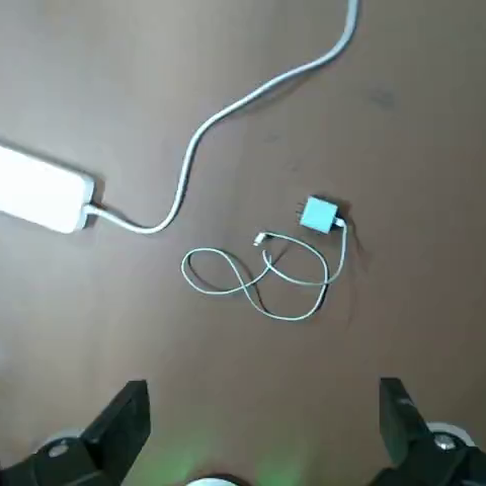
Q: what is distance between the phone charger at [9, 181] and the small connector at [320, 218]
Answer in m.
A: 0.460
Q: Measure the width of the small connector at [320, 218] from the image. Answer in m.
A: 0.049
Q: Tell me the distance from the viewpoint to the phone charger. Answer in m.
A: 0.573
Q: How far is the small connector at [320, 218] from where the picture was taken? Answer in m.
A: 0.558
